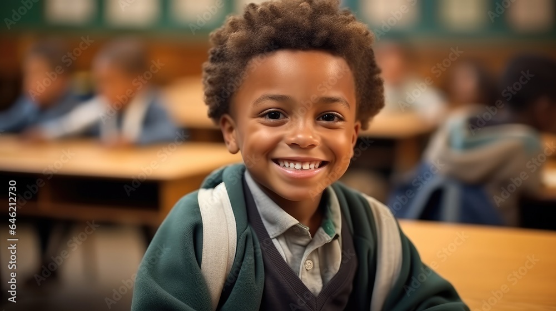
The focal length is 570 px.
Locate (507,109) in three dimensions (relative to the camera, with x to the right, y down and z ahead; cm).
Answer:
(111, -22, 274)

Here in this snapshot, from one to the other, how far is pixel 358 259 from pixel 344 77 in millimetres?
351

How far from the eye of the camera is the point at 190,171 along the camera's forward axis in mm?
2465

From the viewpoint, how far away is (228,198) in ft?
3.40

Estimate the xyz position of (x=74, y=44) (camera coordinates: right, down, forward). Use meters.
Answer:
(-2.46, -1.35, 6.84)

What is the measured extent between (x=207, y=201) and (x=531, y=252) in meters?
0.85

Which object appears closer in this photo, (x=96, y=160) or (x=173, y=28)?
(x=96, y=160)

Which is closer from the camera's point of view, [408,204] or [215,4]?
[408,204]

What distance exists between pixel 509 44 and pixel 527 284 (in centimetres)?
499

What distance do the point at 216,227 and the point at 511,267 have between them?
0.75m

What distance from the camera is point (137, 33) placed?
22.4 ft

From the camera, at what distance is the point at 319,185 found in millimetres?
1003

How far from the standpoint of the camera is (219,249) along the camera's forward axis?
0.96m

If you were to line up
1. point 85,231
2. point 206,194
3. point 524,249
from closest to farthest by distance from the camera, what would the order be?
point 206,194 → point 524,249 → point 85,231

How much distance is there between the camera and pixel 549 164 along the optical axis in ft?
9.53

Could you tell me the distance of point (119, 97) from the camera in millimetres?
3361

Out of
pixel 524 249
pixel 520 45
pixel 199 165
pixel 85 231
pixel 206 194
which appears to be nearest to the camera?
pixel 206 194

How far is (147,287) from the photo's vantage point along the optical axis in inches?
35.7

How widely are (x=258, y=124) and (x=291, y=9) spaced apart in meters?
0.21

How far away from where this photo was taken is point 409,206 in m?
2.61

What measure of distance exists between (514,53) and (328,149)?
5.25 meters

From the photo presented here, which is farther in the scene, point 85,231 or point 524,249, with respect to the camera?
point 85,231

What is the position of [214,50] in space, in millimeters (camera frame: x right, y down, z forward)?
(-122, -203, 1096)
